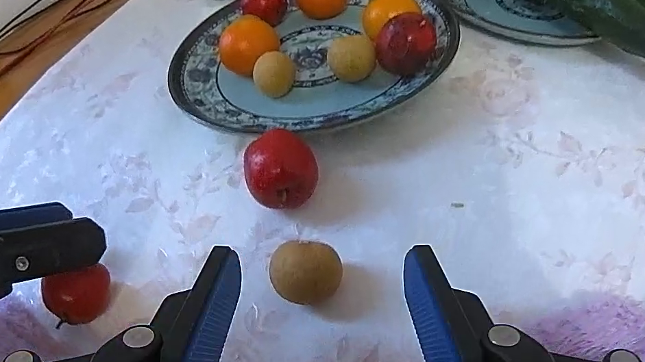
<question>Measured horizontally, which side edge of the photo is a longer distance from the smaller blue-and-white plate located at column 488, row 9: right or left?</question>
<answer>left</answer>
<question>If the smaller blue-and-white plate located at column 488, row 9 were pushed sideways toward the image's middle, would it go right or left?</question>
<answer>left</answer>
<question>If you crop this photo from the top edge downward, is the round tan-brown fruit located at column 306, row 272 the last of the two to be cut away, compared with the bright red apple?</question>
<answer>yes</answer>
